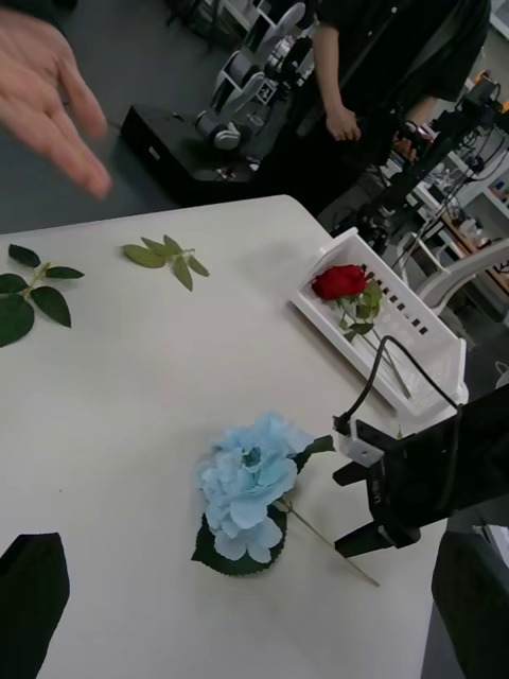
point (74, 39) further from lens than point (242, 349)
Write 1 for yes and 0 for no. 1
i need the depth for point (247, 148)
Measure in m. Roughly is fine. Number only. 2.8
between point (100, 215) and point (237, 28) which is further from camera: point (237, 28)
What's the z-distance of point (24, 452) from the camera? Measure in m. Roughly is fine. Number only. 0.4
